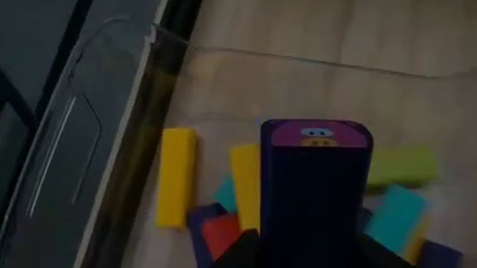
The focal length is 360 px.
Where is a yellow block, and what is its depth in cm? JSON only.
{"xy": [177, 160], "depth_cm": 26.7}
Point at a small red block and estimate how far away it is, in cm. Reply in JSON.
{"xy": [220, 229], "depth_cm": 23.9}
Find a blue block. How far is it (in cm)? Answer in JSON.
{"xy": [441, 258], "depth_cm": 21.5}
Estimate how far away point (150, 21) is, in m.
0.298
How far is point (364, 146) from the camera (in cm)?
8.0
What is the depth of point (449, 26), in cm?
26.8
